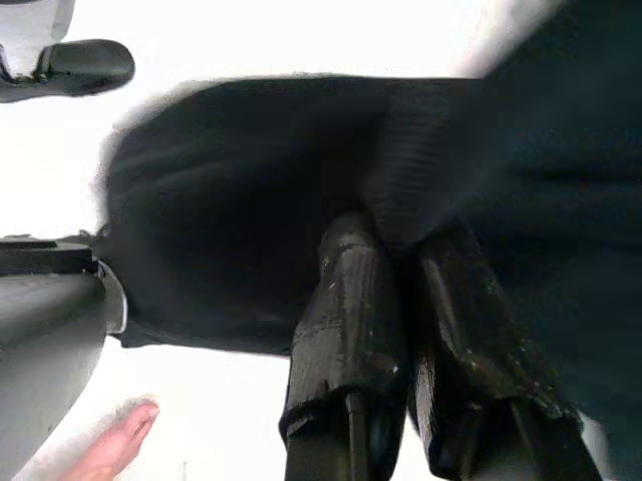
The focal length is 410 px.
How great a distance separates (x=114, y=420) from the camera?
663 mm

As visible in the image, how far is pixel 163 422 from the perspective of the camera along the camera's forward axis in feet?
2.256

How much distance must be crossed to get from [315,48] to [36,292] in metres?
0.642

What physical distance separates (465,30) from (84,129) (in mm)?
694

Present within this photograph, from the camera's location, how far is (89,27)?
577mm

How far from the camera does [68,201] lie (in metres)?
0.594

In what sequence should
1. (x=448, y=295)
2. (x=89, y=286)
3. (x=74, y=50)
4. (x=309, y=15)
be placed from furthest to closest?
(x=309, y=15) → (x=74, y=50) → (x=89, y=286) → (x=448, y=295)

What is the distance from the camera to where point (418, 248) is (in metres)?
0.066

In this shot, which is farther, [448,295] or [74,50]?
[74,50]

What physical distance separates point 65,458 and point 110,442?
4.22 inches

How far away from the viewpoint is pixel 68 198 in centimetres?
59.4

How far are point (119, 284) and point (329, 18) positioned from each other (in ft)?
2.122

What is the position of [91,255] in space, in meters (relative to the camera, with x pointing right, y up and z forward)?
(-0.151, -0.013, 0.267)

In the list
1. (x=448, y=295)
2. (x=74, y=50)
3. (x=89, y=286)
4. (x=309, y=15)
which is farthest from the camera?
(x=309, y=15)

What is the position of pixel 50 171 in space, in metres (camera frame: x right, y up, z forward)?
(-0.389, 0.091, 0.581)

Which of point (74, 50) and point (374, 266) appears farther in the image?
point (74, 50)

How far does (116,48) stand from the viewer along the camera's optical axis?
588mm

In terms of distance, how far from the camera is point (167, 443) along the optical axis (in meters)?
0.692

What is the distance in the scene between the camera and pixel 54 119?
1.880 ft

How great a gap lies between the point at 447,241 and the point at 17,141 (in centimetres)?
68.2

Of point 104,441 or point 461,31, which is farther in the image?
point 461,31

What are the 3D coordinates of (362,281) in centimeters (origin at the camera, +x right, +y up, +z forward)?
(0.6, -0.7, 6.2)

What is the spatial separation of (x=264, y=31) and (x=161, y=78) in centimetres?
19.1
